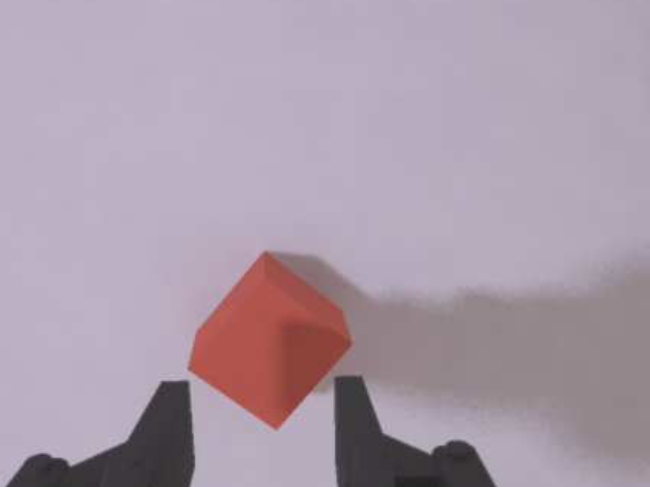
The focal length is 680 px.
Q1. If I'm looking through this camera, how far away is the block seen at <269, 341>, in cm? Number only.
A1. 20

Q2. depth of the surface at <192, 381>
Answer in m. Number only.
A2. 0.23

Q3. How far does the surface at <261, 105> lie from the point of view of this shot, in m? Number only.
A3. 0.21

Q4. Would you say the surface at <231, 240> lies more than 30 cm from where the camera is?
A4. no

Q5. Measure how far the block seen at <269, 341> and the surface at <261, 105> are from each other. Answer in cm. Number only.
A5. 7

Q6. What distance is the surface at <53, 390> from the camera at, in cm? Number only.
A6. 22

